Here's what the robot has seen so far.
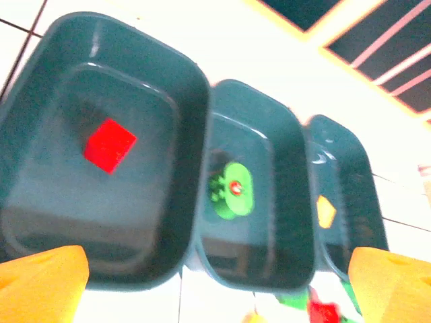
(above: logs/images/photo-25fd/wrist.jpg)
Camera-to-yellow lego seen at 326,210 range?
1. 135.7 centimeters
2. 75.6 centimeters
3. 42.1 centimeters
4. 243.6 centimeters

3

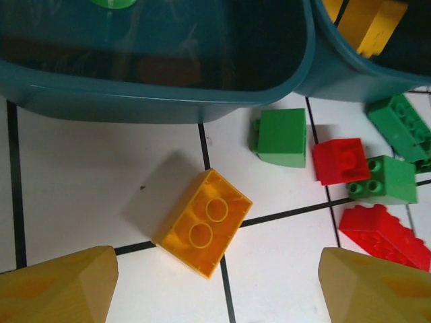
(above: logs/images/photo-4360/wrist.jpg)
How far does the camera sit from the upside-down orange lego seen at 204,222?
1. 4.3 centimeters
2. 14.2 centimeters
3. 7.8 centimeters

2

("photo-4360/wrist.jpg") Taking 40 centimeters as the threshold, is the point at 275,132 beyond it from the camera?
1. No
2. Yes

1

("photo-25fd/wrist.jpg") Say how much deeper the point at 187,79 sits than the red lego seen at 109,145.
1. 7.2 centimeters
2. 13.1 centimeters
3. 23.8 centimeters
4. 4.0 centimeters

1

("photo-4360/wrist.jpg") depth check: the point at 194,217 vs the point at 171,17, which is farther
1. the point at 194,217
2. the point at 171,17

2

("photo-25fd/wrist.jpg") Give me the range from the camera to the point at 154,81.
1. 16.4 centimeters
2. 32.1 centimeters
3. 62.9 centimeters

2

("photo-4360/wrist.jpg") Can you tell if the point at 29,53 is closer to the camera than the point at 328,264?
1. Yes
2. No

2

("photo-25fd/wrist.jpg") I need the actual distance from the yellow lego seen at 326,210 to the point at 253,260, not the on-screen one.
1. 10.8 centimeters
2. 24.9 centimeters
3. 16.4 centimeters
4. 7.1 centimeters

3

